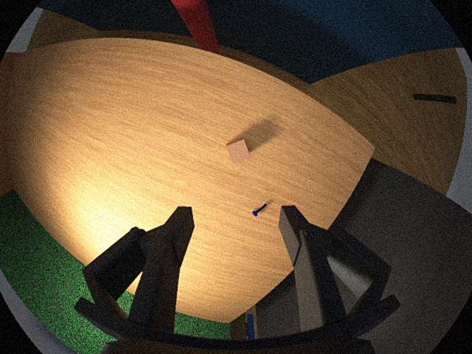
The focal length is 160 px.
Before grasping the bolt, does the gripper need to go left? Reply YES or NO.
NO.

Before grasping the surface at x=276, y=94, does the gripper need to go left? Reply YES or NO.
NO.

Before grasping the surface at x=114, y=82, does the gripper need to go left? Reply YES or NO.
YES.

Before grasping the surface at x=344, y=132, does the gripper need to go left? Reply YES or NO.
NO.

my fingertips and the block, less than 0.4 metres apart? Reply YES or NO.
YES.

